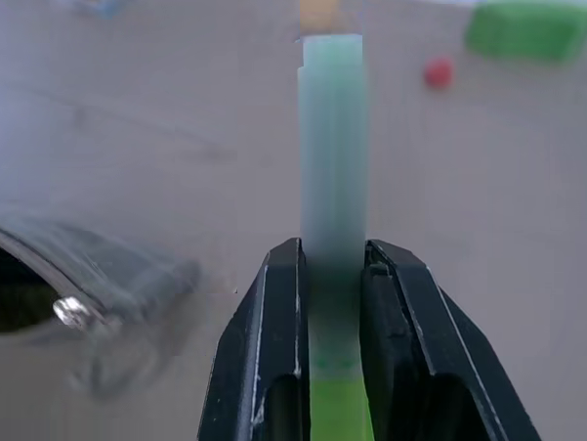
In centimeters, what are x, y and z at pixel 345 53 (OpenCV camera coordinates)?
(1.1, -3.4, 7.8)

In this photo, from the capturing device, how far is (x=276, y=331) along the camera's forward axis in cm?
6.2

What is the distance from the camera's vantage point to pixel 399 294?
0.230 ft

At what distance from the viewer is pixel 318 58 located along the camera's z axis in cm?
7.8

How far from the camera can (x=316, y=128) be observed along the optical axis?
0.080 metres

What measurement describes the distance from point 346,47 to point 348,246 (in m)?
0.041

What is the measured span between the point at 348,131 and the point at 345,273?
3.0cm

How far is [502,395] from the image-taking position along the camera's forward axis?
0.187ft

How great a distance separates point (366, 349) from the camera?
0.074m

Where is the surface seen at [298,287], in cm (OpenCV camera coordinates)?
(0.1, 1.2, 7.2)

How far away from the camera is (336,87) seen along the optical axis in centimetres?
7.8

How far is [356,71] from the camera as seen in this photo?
0.079 m

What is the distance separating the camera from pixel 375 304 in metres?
0.069

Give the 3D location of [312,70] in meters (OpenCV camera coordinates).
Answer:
(0.004, -0.031, 0.079)

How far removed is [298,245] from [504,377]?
0.156 ft

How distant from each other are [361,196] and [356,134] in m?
0.013
